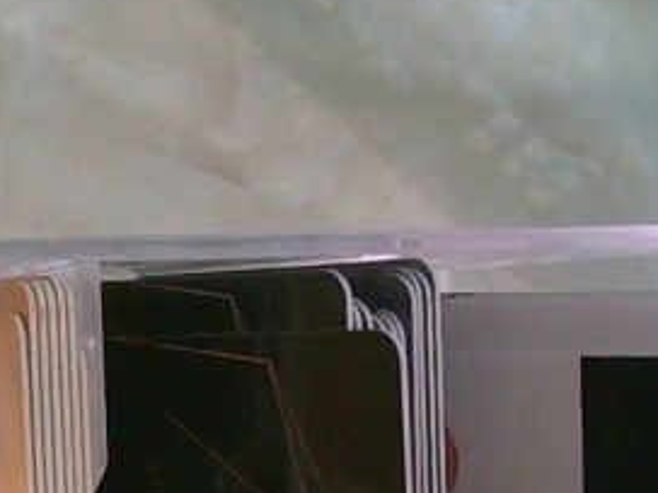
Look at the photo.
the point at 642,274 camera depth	6.4 in
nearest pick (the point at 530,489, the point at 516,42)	the point at 530,489
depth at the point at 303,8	6.2 in
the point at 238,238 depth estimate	5.8 in
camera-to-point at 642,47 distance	6.5 in
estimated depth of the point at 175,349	3.8 in
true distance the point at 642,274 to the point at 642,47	1.5 in
